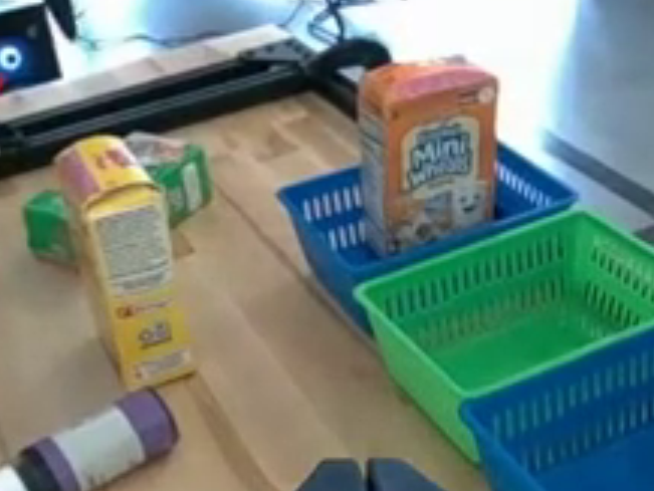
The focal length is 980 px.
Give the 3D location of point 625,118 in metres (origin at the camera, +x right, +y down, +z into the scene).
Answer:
(0.790, -0.330, 2.687)

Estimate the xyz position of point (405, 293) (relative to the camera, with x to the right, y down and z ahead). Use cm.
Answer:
(4.2, 2.7, 53.5)

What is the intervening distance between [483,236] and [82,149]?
8.90 inches

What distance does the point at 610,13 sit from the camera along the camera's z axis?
3.364m

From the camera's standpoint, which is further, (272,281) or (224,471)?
(272,281)

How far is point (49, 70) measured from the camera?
2.517 m

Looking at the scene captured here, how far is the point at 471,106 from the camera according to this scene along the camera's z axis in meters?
0.577

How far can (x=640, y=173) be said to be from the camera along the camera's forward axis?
243.9 centimetres

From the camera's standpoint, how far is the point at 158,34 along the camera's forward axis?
3303 millimetres

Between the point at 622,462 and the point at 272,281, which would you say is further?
the point at 272,281

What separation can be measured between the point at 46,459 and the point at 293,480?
122 millimetres

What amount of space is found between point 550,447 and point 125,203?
0.240m

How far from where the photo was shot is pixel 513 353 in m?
0.551

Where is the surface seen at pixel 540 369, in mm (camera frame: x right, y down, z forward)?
(96, 56, 444)

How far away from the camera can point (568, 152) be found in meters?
2.562

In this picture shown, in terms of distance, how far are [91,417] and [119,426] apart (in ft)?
0.064

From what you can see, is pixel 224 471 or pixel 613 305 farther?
pixel 613 305

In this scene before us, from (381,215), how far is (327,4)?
2967 millimetres

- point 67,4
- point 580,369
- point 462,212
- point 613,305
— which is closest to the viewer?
point 580,369

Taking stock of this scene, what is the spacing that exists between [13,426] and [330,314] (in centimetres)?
19.7

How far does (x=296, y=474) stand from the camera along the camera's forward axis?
484mm

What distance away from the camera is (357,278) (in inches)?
21.42

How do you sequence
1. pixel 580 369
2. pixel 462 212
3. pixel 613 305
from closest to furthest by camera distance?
1. pixel 580 369
2. pixel 613 305
3. pixel 462 212
